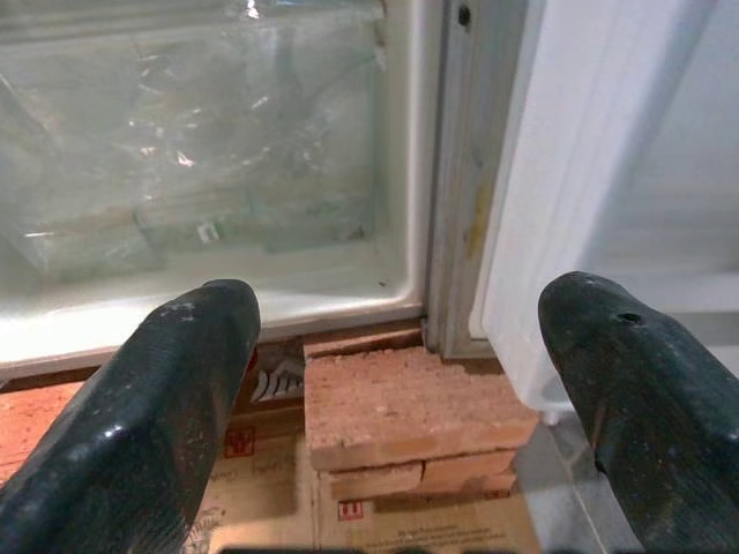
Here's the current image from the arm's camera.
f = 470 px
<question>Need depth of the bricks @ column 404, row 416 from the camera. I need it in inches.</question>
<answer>16.3 inches.</answer>
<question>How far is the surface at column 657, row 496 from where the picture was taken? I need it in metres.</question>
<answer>0.065 metres.</answer>
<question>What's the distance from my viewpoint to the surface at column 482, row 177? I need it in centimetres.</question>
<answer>27.3 centimetres.</answer>
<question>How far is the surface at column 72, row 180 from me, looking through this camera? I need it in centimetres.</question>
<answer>40.5 centimetres.</answer>
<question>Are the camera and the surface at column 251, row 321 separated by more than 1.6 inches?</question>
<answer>Yes.</answer>
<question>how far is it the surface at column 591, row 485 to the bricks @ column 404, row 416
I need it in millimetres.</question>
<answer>299 millimetres.</answer>
